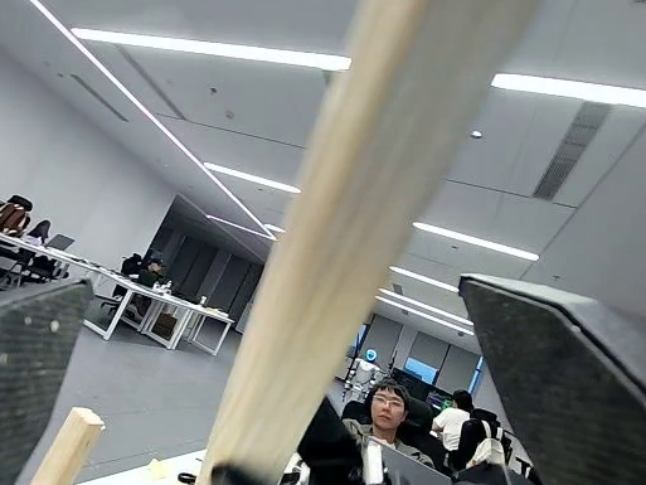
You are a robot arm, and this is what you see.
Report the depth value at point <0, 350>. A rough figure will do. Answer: The camera is 7 centimetres from point <0, 350>.
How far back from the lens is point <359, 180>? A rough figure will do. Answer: I'd estimate 10 centimetres.
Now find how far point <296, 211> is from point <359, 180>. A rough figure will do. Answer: Approximately 2 centimetres.
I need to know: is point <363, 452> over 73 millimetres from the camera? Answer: yes
